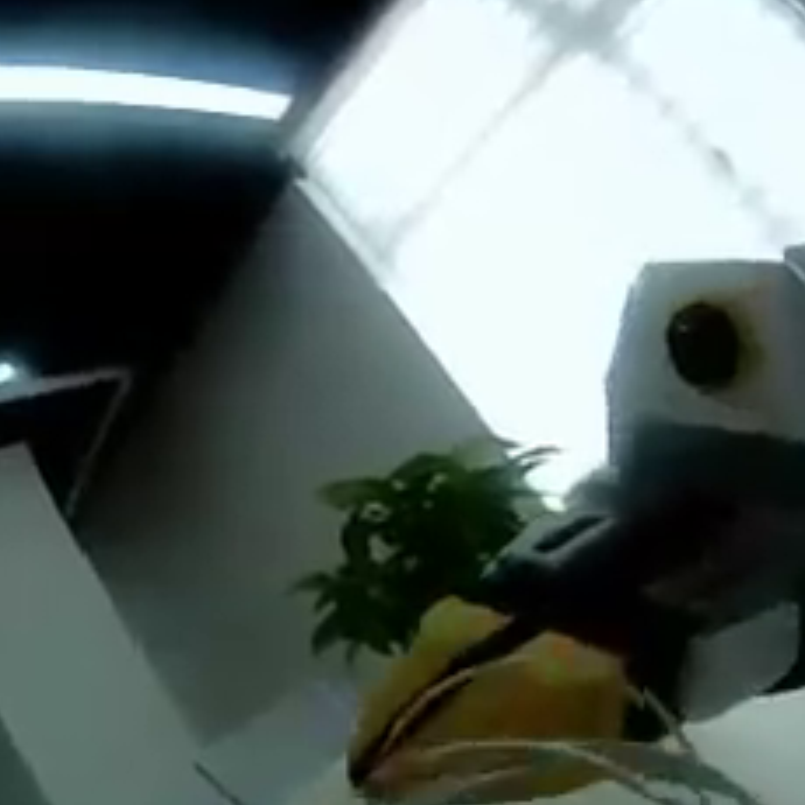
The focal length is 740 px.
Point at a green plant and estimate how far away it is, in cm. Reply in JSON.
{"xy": [428, 523], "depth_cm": 89.5}
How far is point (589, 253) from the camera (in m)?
2.024
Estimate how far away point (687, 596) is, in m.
0.148
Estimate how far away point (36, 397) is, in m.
3.176
